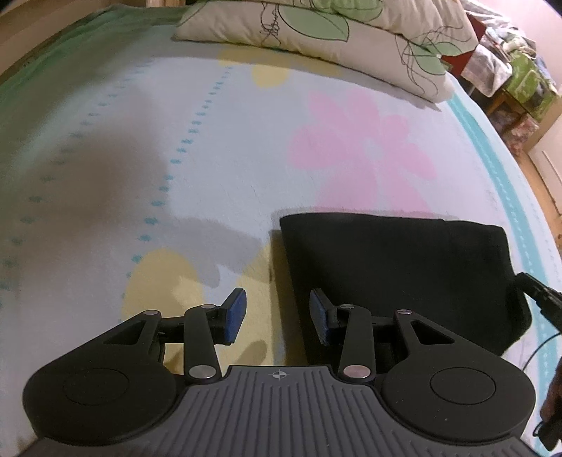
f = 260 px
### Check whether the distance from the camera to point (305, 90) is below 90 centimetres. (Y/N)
Y

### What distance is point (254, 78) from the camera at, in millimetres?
Around 364 millimetres

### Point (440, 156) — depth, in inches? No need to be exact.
Around 15 inches

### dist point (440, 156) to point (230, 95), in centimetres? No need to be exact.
Around 35 centimetres

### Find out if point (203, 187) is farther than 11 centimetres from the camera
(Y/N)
Y

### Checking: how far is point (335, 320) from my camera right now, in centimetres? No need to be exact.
Around 10 centimetres

